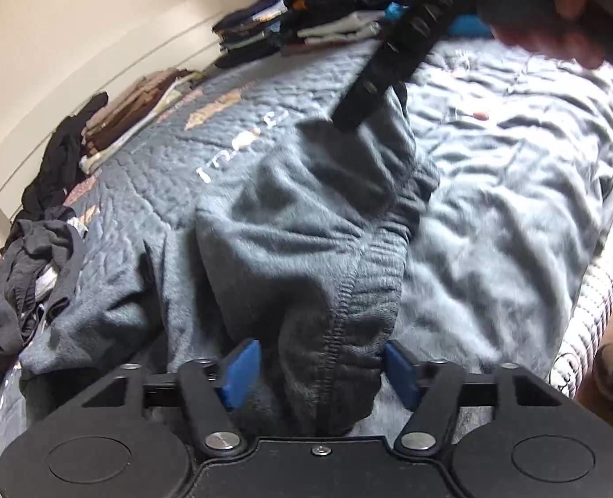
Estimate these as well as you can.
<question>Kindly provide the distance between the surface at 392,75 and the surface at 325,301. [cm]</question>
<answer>approximately 10.7 cm</answer>
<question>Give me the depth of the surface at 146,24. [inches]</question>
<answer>approximately 54.7 in</answer>
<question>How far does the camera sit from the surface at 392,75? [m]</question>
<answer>approximately 0.129 m</answer>
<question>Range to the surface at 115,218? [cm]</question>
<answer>approximately 58.0 cm</answer>
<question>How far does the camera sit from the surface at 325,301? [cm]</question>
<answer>approximately 15.3 cm</answer>
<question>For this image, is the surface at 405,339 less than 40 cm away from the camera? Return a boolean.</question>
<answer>true</answer>
